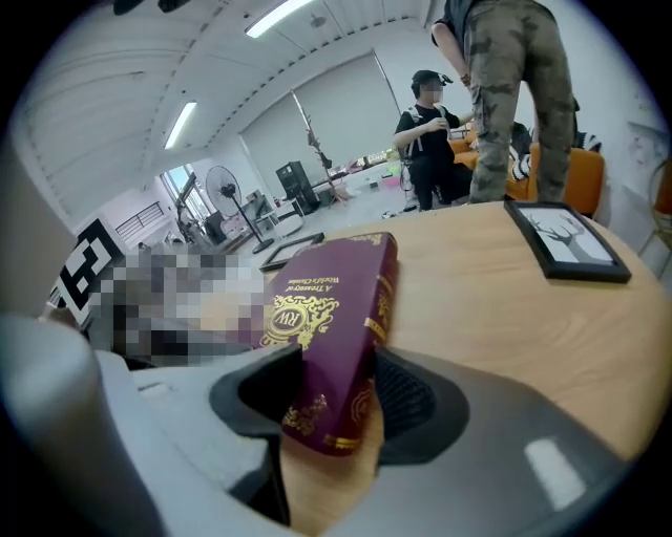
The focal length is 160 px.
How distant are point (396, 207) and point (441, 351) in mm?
1853

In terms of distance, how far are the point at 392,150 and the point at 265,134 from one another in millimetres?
3080

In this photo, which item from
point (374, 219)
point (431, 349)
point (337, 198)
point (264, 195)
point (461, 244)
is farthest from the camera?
point (264, 195)

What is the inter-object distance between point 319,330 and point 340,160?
3931 mm

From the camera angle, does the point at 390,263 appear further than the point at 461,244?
No

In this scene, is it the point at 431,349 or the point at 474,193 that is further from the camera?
the point at 474,193

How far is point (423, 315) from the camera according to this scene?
0.486 ft

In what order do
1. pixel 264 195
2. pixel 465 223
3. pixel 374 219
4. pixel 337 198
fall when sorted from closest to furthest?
pixel 465 223 < pixel 374 219 < pixel 337 198 < pixel 264 195

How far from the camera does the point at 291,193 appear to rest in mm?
3197

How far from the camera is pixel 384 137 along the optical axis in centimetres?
257.2

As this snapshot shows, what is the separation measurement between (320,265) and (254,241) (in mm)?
3864

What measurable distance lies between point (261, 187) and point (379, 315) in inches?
199.51

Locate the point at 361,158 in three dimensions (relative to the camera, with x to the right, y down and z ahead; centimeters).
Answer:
(56.9, -241.2, 299.5)

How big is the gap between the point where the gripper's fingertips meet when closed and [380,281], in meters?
0.065

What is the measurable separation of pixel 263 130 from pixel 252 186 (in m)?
1.569

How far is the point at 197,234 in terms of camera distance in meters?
3.866

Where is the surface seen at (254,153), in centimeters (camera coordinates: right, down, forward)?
(-217.2, -316.8, 346.1)

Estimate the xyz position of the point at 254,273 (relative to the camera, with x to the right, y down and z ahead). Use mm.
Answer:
(-213, 6, 396)

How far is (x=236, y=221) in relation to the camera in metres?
4.100

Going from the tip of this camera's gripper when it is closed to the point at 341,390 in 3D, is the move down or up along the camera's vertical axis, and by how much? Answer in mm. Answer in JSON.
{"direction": "down", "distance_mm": 32}

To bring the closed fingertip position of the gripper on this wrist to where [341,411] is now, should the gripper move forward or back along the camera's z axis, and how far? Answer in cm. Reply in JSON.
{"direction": "back", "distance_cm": 3.2}

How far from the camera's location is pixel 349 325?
111 mm

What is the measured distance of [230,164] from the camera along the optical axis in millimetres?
3652

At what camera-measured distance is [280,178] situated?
298.1 centimetres

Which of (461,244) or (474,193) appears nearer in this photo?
(461,244)

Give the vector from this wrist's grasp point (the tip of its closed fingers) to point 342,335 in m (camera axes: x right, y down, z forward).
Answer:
(0.012, -0.008, 0.001)

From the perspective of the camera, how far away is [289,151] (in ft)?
10.781
